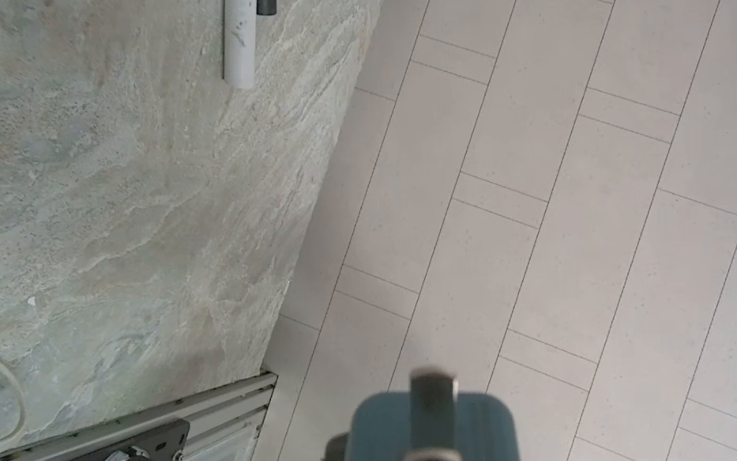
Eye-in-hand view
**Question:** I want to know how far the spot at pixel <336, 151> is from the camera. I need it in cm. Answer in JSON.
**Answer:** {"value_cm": 77.2}

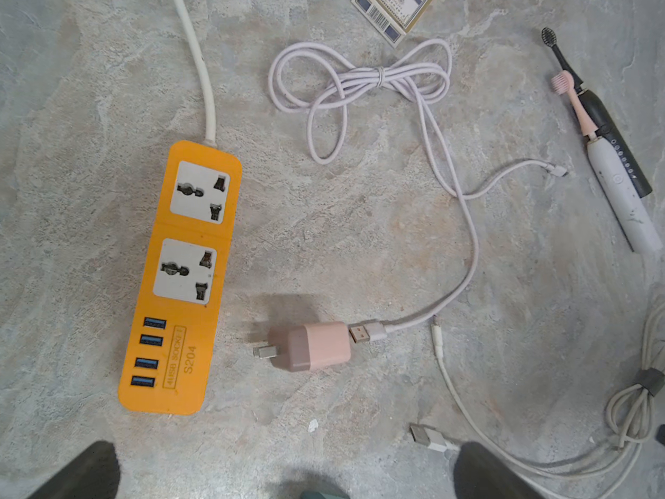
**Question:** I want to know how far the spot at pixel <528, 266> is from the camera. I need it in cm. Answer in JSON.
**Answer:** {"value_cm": 37.9}

